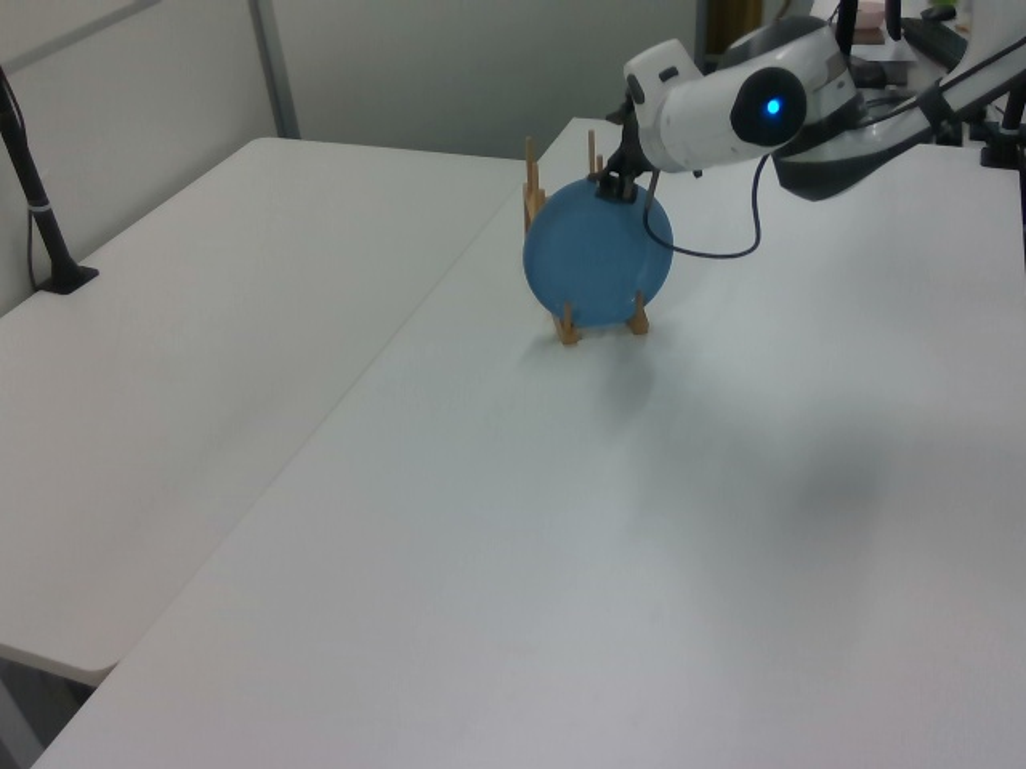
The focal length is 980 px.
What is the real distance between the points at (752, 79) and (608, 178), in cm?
30.5
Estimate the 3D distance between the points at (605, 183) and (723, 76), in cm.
27.1
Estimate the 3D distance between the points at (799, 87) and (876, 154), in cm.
12.4
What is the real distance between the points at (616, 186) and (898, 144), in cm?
30.6
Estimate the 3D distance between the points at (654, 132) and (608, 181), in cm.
16.5
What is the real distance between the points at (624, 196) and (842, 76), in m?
0.269
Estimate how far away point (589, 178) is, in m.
1.193
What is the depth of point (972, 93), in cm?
89.2
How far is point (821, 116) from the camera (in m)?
0.938
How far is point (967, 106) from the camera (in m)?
0.902
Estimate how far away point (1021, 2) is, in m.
0.829
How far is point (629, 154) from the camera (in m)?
1.076
